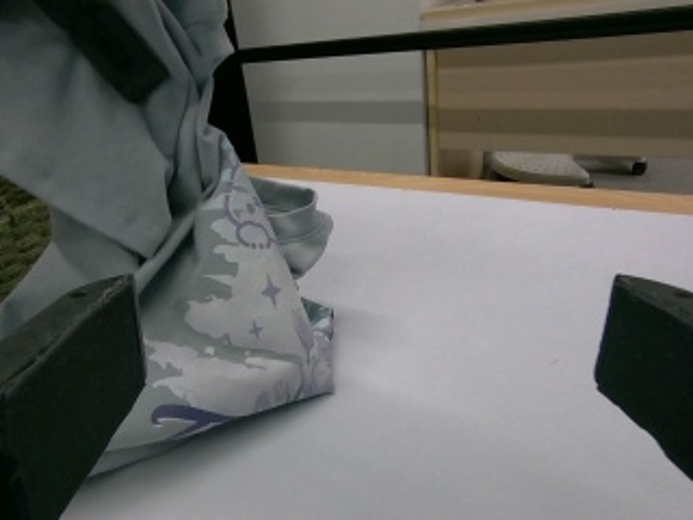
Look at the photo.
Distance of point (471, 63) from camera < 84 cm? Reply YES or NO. NO
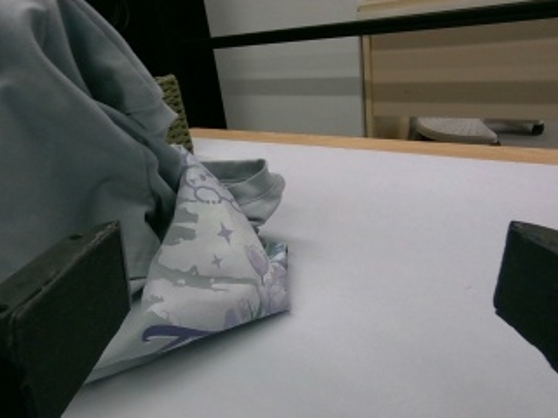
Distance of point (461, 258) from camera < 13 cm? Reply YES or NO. NO
